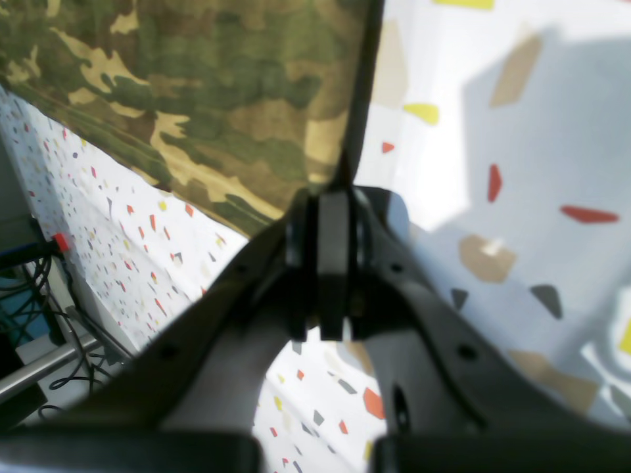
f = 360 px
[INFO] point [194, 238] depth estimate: 0.21 meters
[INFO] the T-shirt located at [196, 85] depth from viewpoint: 0.15 meters
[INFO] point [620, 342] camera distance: 0.08 meters
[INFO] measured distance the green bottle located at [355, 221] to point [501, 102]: green bottle not found
